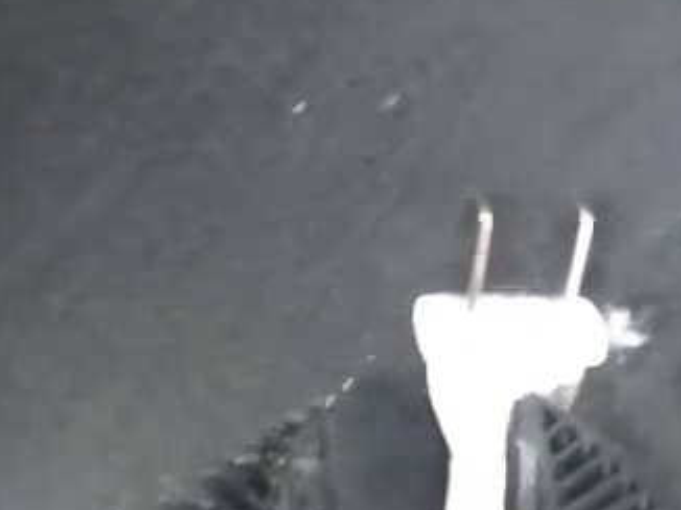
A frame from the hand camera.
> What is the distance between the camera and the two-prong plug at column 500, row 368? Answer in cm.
11.9 cm from the camera.
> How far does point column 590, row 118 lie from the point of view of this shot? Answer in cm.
It's about 10.9 cm away.
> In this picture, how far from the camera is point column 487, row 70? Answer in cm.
Estimated at 10.8 cm.
